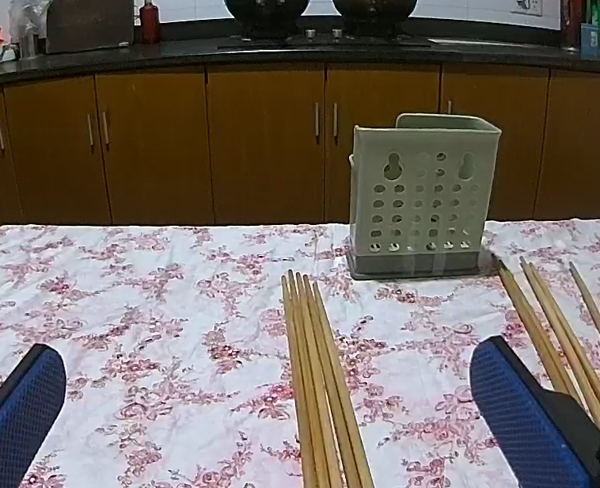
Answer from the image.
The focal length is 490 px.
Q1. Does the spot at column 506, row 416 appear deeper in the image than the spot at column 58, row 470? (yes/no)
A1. no

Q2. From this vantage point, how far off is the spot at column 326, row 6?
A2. 1.89 m

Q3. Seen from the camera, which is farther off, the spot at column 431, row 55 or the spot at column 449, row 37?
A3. the spot at column 449, row 37

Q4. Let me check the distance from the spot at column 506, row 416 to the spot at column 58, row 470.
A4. 0.26 m

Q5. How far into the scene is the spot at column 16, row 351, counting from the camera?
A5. 0.34 m

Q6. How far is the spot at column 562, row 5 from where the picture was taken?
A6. 1.83 m

